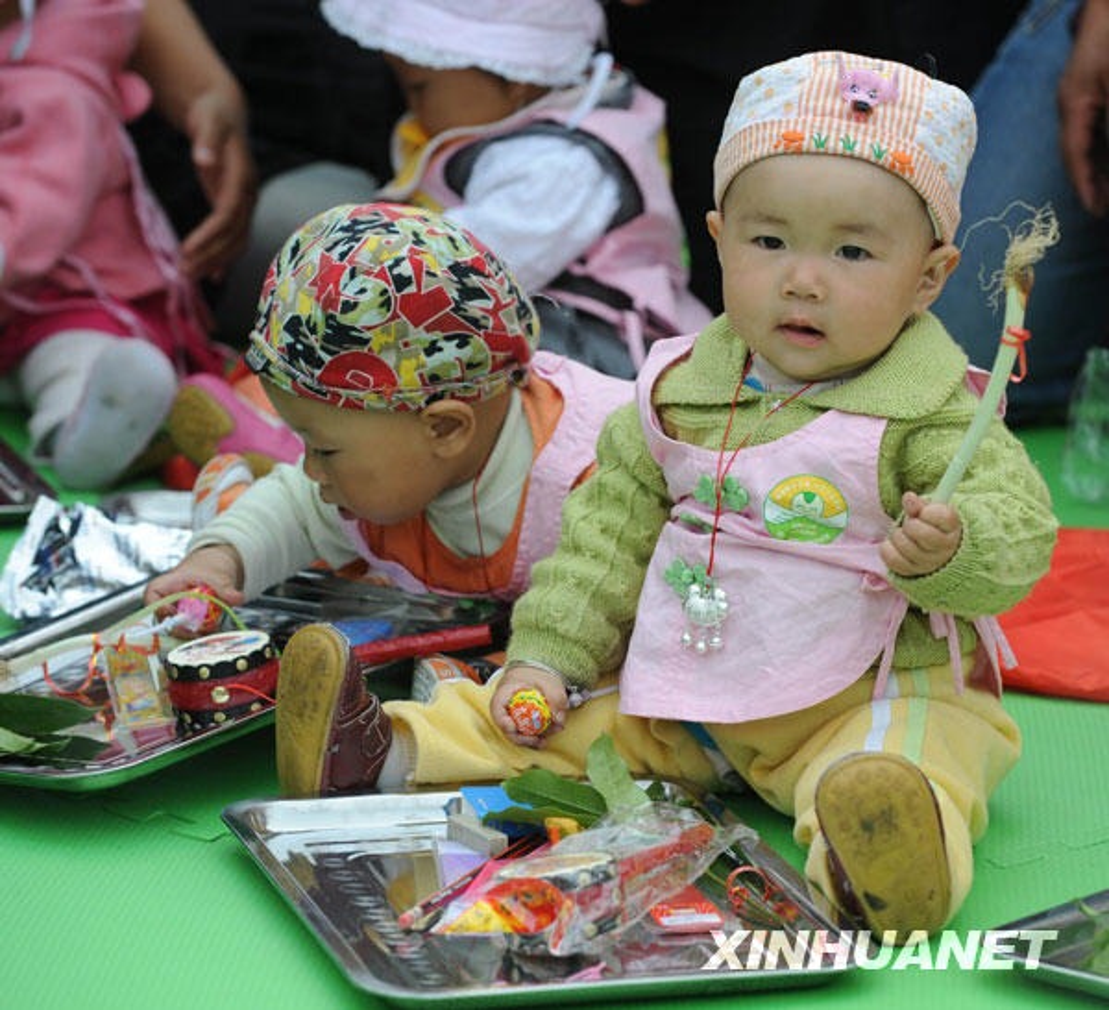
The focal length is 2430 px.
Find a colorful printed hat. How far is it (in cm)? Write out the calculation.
Location: (390, 311)
Endpoints: (261, 304), (538, 322)
Size in pixels = √((538 - 261)² + (322 - 304)²) = 278 px
Physical size ≈ 18.1 cm
Depth = focal length · physical size / size in pixels = 2430 · 18.1 / 278 = 158.2 cm
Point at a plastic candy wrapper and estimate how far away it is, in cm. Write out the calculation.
Location: (592, 881)
Endpoints: (440, 933), (740, 825)
Size in pixels = √((740 - 440)² + (933 - 825)²) = 319 px
Physical size ≈ 17.6 cm
Depth = focal length · physical size / size in pixels = 2430 · 17.6 / 319 = 134.1 cm
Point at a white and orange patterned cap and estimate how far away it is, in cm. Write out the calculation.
Location: (854, 124)
Endpoints: (732, 104), (973, 143)
Size in pixels = √((973 - 732)² + (143 - 104)²) = 244 px
Physical size ≈ 14.2 cm
Depth = focal length · physical size / size in pixels = 2430 · 14.2 / 244 = 141.4 cm
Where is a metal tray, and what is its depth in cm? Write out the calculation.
Location: (429, 968)
Endpoints: (224, 818), (828, 979)
Size in pixels = √((828 - 224)² + (979 - 818)²) = 625 px
Physical size ≈ 35.0 cm
Depth = focal length · physical size / size in pixels = 2430 · 35.0 / 625 = 136.1 cm
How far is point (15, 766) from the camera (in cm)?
149.6
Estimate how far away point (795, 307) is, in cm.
142.1
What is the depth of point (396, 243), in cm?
156.7
